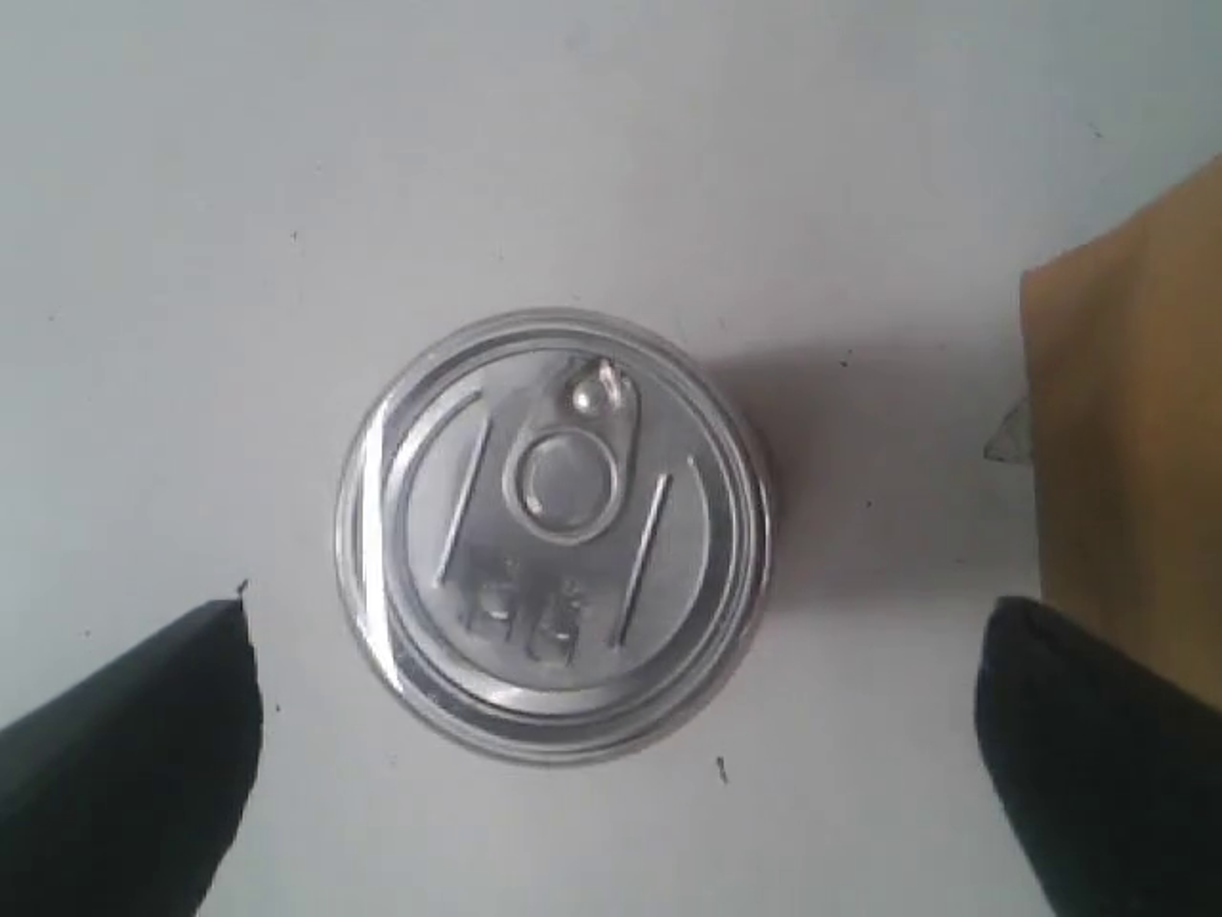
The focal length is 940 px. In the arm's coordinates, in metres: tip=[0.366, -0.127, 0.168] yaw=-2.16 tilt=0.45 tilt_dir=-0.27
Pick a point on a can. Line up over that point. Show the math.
Can: at (556, 537)
Spot straight below the gripper: (648, 626)
Gap right in the picture: about -0.015 m
Gap up in the picture: about 0.014 m
Picture right, in the arm's axes = (cos(yaw), sin(yaw)) = (cos(-2.16), sin(-2.16)) = (-0.556, -0.831)
Picture up, in the arm's axes = (-sin(yaw), cos(yaw)) = (0.831, -0.556)
Move = gap right * picture right + gap up * picture up = -0.015 * (-0.556, -0.831) + 0.014 * (0.831, -0.556) = (0.020, 0.005) m
Goal = tip + move = (0.366, -0.127) + (0.020, 0.005) = (0.386, -0.122) m
Length of the move = sqrt(0.020^2 + 0.005^2) = 0.021 m
Lined up before the move (within 0.02 m)? 0.021 >= 0.02, so no
